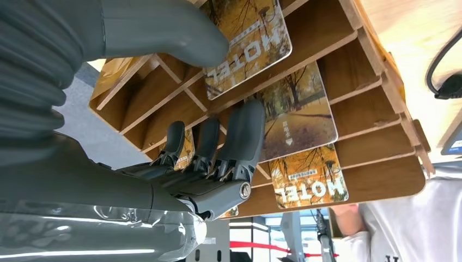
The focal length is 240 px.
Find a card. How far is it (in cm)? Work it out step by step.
Pixel: (307, 176)
Edges: (274, 190), (341, 171)
Size in the image = sqrt((341 - 274)^2 + (190 - 171)^2) = 70 px
Actual size: about 5.6 cm
Depth = focal length * actual size / size in the image = 240 * 5.6 / 70 = 19.2 cm
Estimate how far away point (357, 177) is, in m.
0.194
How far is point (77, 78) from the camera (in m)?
1.455
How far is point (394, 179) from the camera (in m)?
0.178
